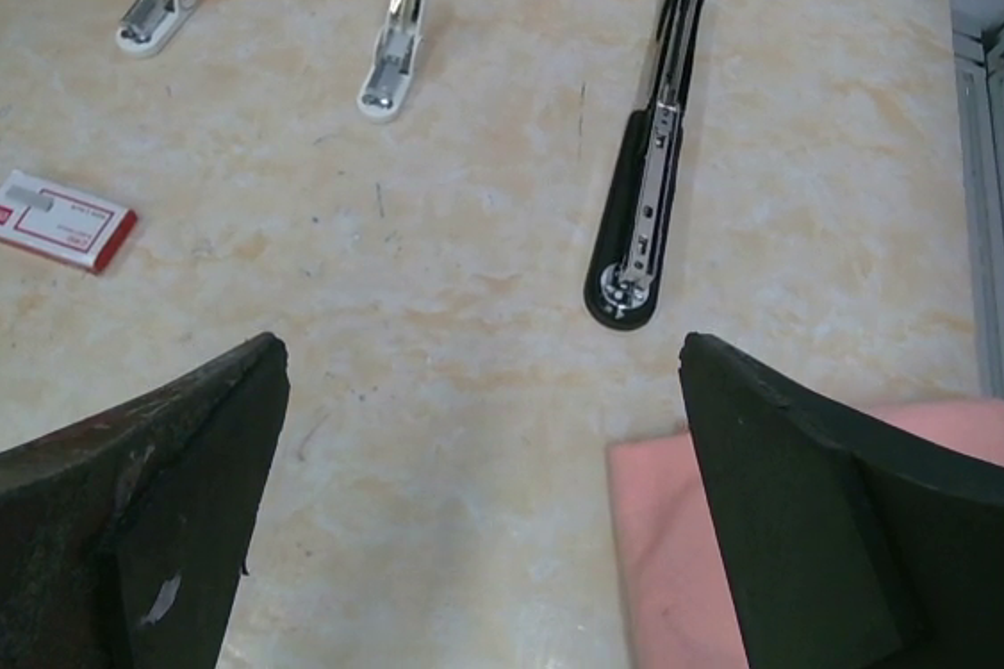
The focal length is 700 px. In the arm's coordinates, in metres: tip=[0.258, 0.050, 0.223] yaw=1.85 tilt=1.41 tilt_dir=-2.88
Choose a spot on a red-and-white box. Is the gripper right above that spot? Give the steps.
Red-and-white box: at (56, 222)
Spot straight below the gripper: (434, 522)
Error right in the image ≈ -0.208 m
Error up in the image ≈ 0.141 m
Image right, in the arm's axes = (cos(yaw), sin(yaw)) = (cos(1.85), sin(1.85)) = (-0.276, 0.961)
Image up, in the arm's axes = (-sin(yaw), cos(yaw)) = (-0.961, -0.276)
Move = error right × image right + error up × image up = -0.208 × (-0.276, 0.961) + 0.141 × (-0.961, -0.276) = (-0.078, -0.239) m
Goal = tip + move = (0.258, 0.050) + (-0.078, -0.239) = (0.180, -0.189) m
Distance to move = √((-0.078)² + (-0.239)²) = 0.251 m
Lined up (within 0.02 m)? 0.251 ≥ 0.02, so no
